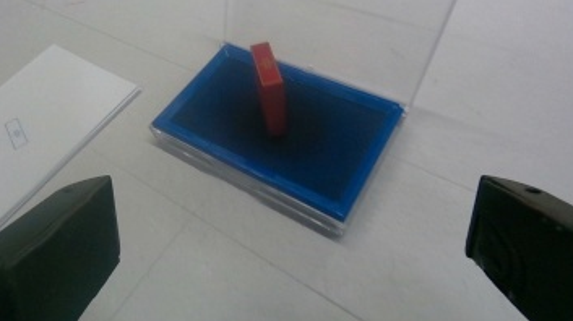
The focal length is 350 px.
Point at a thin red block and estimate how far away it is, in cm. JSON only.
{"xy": [270, 81], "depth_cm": 17.2}
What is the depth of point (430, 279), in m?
0.169
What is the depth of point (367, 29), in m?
0.265
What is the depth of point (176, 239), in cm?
19.5
